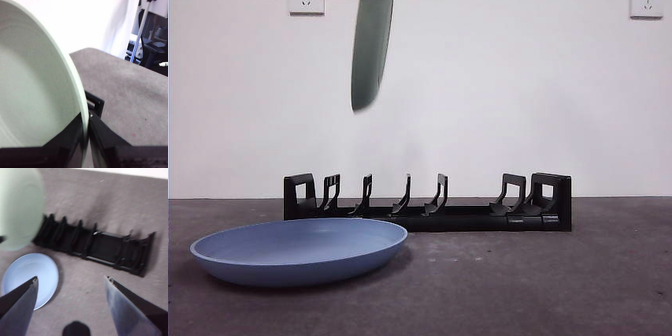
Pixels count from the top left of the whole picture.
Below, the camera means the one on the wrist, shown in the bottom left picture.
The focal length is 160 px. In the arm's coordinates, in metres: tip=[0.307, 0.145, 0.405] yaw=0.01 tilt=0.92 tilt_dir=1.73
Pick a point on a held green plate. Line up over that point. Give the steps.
Held green plate: pixel (12, 205)
Going straight down, the gripper lands at: (100, 330)
Gap right in the image ≈ -0.155 m
Gap up in the image ≈ 0.220 m
Image right, in the arm's axes = (cos(yaw), sin(yaw)) = (cos(0.01), sin(0.01)) = (1.000, 0.010)
Image up, in the arm's axes = (-sin(yaw), cos(yaw)) = (-0.010, 1.000)
Move = gap right * image right + gap up * image up = -0.155 * (1.000, 0.010) + 0.220 * (-0.010, 1.000) = (-0.157, 0.218) m
Goal = tip + move = (0.307, 0.145) + (-0.157, 0.218) = (0.150, 0.363) m
Length of the move = sqrt((-0.157)^2 + 0.218^2) = 0.269 m
Lined up before moving (within 0.02 m)? 0.269 >= 0.02, so no
